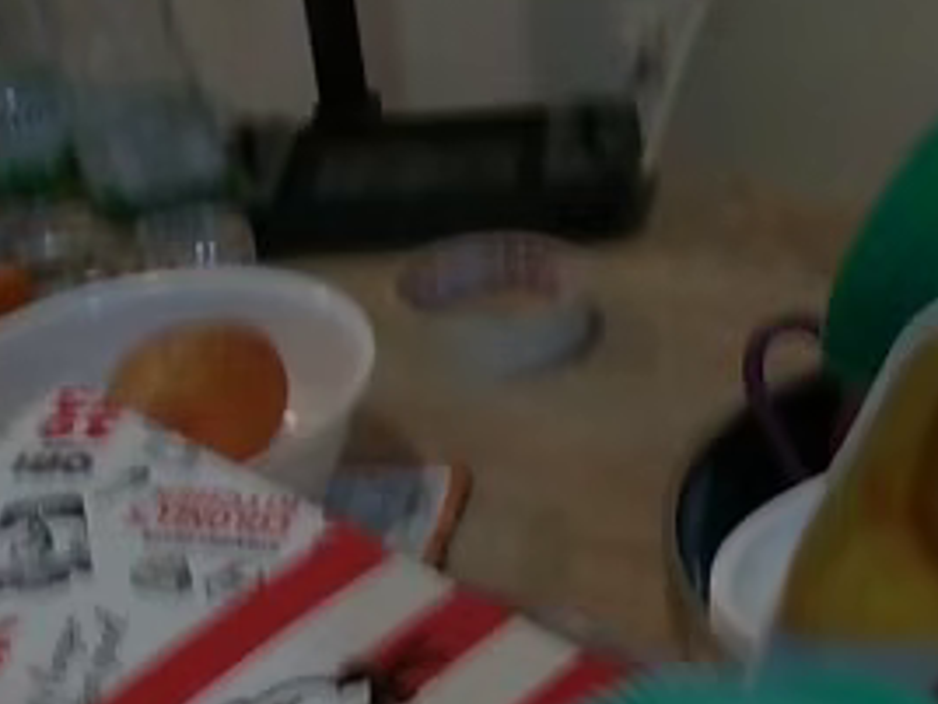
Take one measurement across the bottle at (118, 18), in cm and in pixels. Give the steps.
True size: about 4.5 cm
Edge pixels: (51, 36), (170, 6)
Size in pixels = sqrt((170 - 51)^2 + (36 - 6)^2) = 123 px
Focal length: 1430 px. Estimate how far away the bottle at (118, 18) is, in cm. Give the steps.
Depth = focal length * true size / size in pixels = 1430 * 4.5 / 123 = 52.3 cm
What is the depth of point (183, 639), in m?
0.284
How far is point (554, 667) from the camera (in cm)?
27.4
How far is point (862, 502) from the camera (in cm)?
11.6
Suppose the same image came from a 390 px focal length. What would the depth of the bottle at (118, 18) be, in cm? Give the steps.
Depth = focal length * true size / size in pixels = 390 * 4.5 / 123 = 14.3 cm
